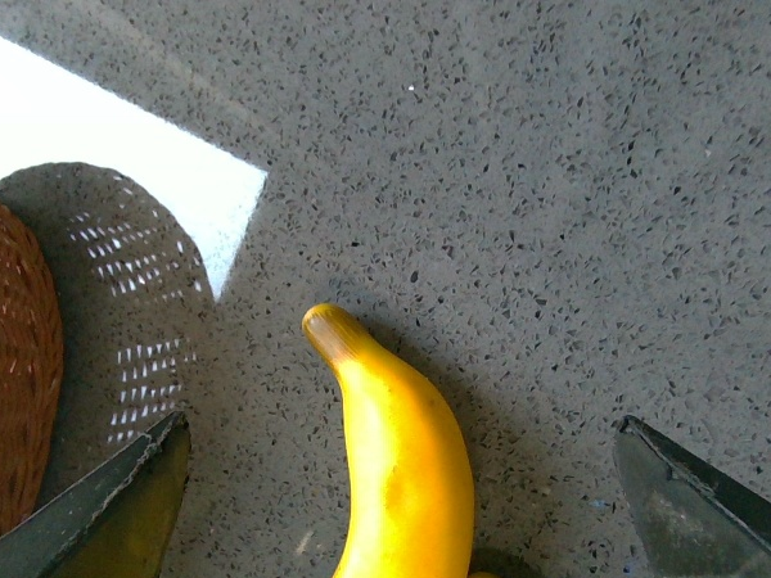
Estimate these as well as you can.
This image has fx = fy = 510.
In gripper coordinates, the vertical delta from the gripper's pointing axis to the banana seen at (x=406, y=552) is 62 millimeters down.
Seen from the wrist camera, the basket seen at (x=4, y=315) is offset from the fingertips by 145 millimeters to the left.
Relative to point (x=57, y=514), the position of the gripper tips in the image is higher.
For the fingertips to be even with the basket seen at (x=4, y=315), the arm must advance 92 millimeters.
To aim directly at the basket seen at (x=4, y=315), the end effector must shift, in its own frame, down.
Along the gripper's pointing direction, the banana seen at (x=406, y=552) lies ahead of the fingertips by 16 millimeters.
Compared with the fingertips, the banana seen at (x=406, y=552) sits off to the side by 5 millimeters to the right.
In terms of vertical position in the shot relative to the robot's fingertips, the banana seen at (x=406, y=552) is further down.
